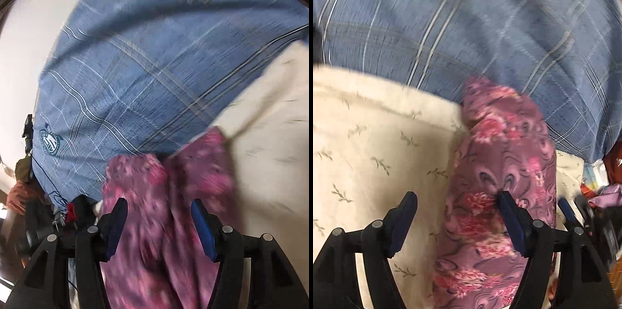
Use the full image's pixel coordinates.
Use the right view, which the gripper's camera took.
[request] Which is further into the scene, the spot at x=511, y=36 or the spot at x=572, y=140? Reply in plain English.
[reply] That would be the spot at x=572, y=140.
[request] Which is further into the scene, the spot at x=519, y=35 or the spot at x=552, y=70? Reply in plain English.
[reply] That would be the spot at x=552, y=70.
[request] Which is further into the scene, the spot at x=579, y=102 or the blue plaid bedspread at pixel x=489, y=49? Reply in plain English.
[reply] That would be the spot at x=579, y=102.
[request] Which is further into the scene, the spot at x=381, y=88 or the spot at x=541, y=107? Reply in plain English.
[reply] That would be the spot at x=541, y=107.
